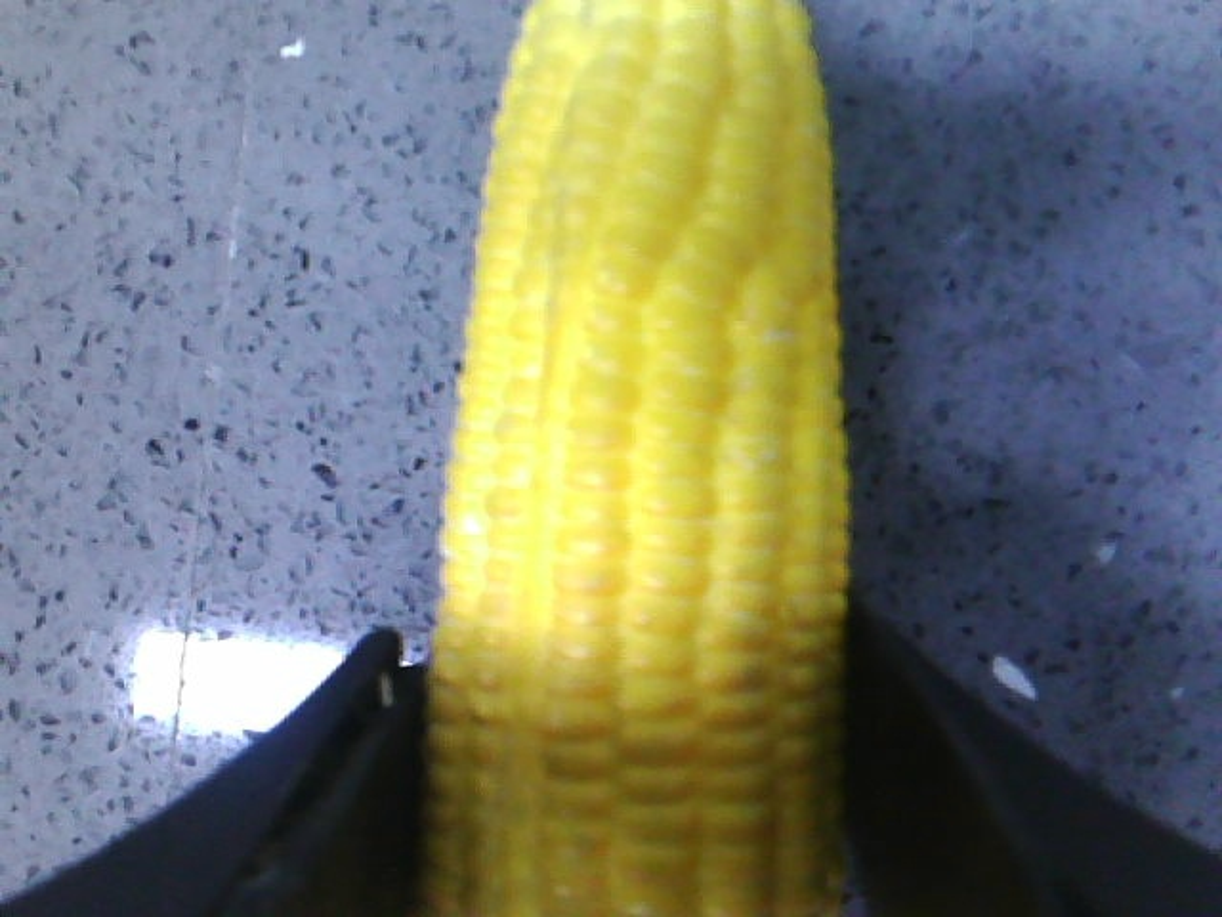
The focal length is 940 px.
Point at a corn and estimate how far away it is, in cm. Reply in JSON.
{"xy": [634, 677], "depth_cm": 8.7}
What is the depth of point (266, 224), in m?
0.15
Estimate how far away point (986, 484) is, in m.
0.14
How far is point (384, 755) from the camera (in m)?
0.08
